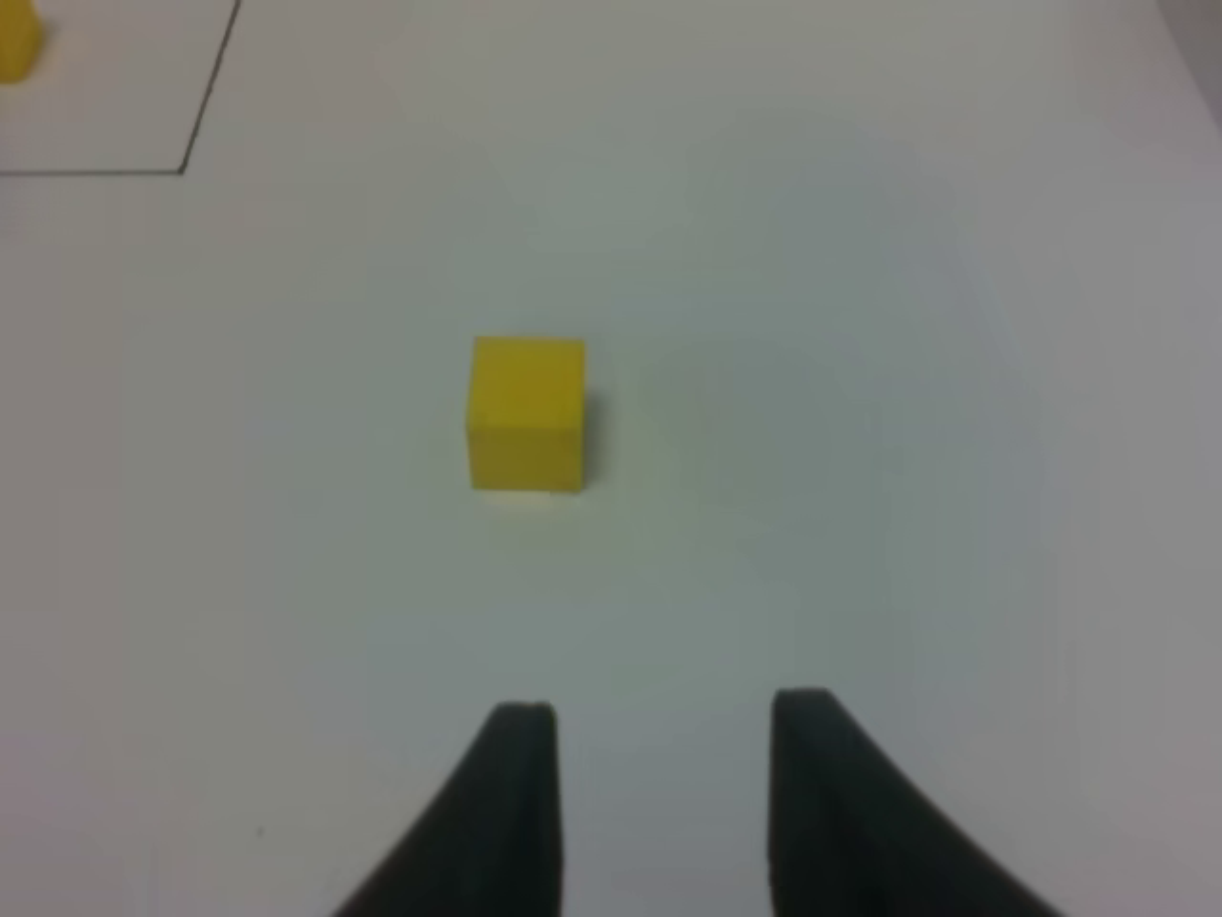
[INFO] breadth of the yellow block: 4.0 cm.
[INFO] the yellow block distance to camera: 39.3 cm.
